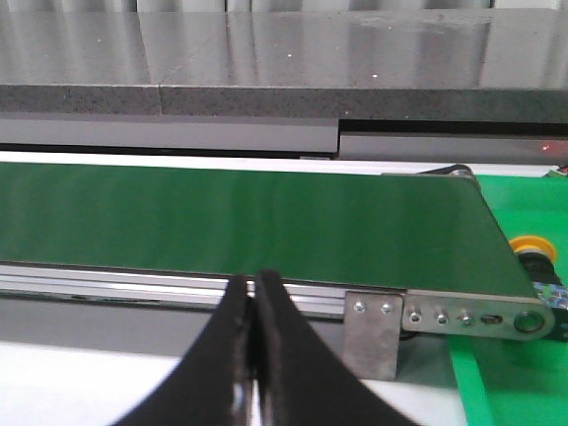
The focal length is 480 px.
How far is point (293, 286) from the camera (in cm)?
29.7
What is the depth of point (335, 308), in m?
0.298
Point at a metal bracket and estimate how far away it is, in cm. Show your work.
Pixel: (372, 313)
Edges: (344, 333), (399, 336)
Size in the image = sqrt((399 - 344)^2 + (336 - 333)^2) = 55 px
True size ≈ 3.3 cm
Distance from the camera = focal length * true size / size in the image = 480 * 3.3 / 55 = 28.8 cm
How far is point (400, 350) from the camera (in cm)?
33.8
